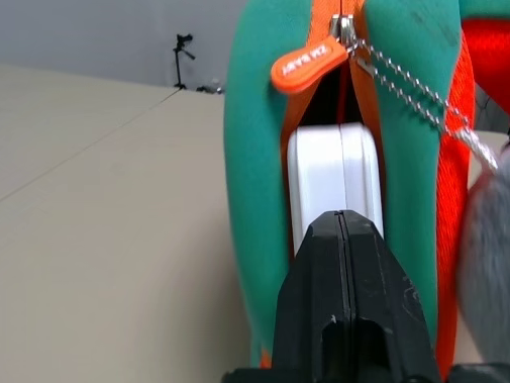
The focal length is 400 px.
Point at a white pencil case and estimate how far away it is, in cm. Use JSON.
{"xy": [330, 172], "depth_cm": 13.5}
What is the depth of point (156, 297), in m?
0.314
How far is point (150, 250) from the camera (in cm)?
35.7
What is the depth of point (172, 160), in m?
0.499
